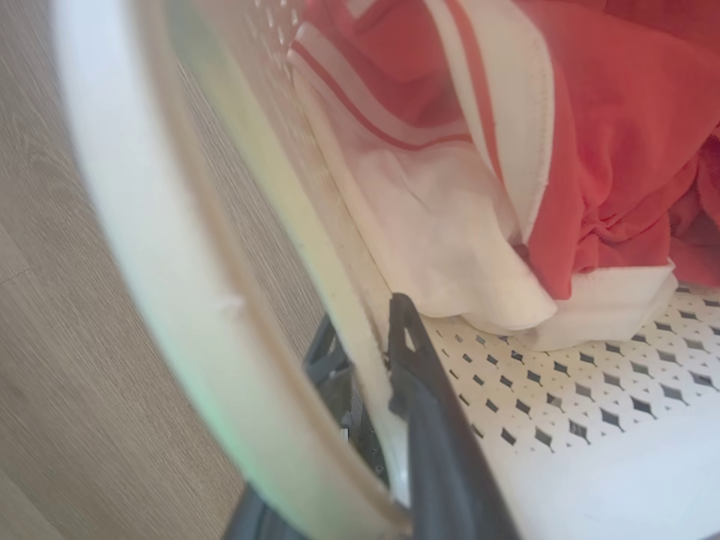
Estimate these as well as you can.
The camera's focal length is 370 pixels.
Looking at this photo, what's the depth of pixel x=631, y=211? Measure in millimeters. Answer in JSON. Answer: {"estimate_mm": 132}
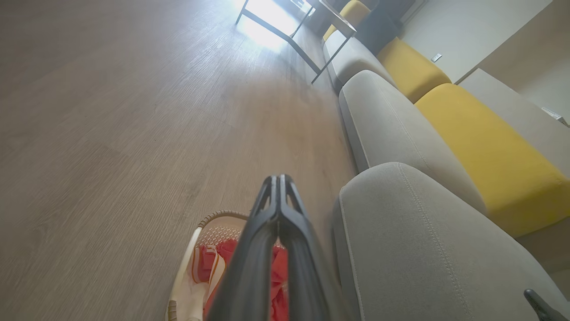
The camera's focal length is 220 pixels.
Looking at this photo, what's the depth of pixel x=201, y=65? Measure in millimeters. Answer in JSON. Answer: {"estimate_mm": 975}
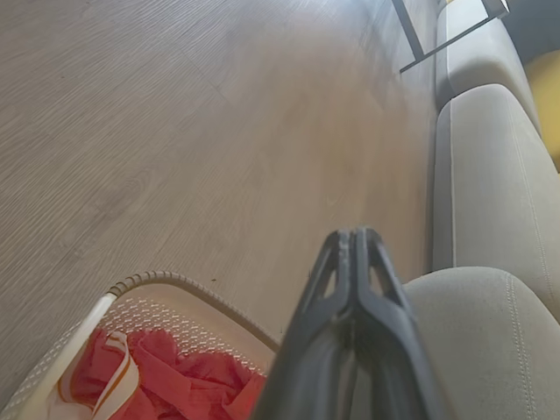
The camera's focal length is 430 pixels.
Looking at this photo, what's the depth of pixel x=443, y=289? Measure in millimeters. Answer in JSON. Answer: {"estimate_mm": 681}
